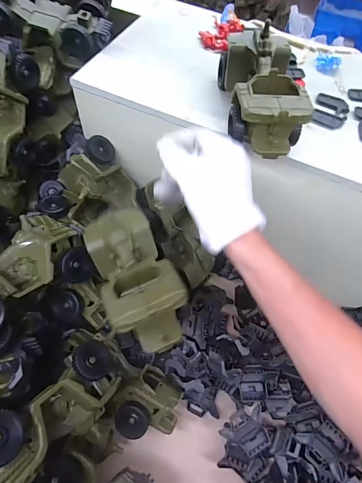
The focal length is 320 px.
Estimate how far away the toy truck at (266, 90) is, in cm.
38.6
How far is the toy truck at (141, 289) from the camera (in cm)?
35.7
